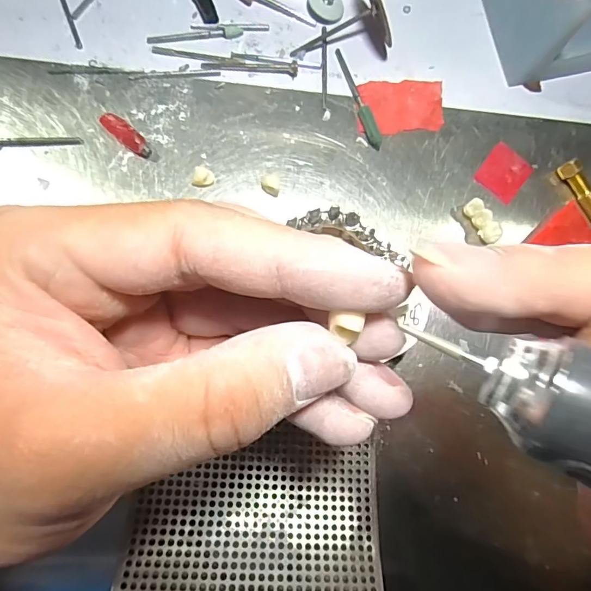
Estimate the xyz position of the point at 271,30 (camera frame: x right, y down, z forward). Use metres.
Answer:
(-0.012, -0.132, 0.217)

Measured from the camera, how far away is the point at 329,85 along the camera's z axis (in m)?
0.216

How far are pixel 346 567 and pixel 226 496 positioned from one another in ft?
0.176

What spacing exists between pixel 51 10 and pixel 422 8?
0.183 metres

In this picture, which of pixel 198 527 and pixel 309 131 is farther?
pixel 309 131

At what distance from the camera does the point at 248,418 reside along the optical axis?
0.283ft

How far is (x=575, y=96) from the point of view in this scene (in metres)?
0.228

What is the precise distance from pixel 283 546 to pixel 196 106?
0.197 meters

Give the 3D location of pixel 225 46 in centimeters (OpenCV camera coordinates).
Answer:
(-3.5, -12.2, 21.4)

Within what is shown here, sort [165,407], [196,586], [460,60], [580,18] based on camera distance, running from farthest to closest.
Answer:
[460,60], [580,18], [196,586], [165,407]

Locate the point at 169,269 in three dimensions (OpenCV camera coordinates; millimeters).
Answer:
(-27, -6, 93)

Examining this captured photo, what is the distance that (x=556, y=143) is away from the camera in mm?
222

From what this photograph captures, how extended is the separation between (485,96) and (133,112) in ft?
0.573

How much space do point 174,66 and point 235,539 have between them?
0.696 feet

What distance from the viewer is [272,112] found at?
211 mm

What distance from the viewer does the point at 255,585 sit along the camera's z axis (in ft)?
0.526

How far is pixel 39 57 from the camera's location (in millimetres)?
205

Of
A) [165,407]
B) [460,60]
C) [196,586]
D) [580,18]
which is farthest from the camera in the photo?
[460,60]

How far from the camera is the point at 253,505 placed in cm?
17.6

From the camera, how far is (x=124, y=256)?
9.1 cm

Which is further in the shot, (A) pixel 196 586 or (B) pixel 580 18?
(B) pixel 580 18

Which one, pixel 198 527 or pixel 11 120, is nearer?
pixel 198 527

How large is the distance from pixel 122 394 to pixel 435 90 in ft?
0.681
